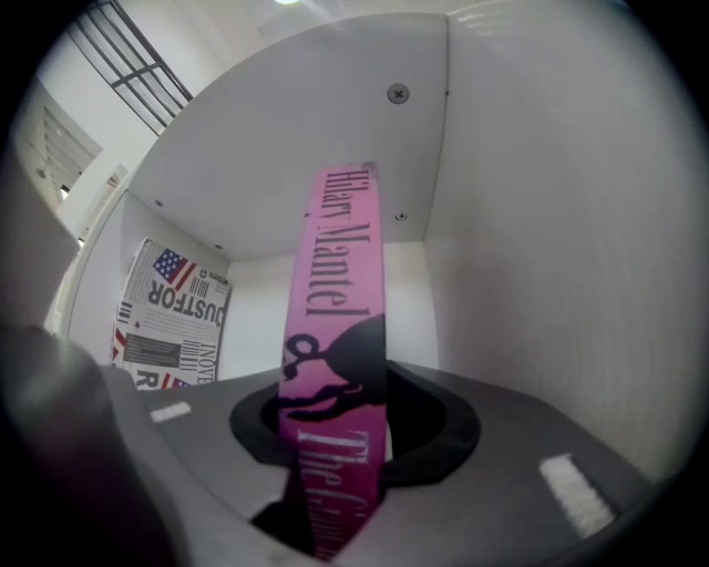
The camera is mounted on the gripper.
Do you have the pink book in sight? yes
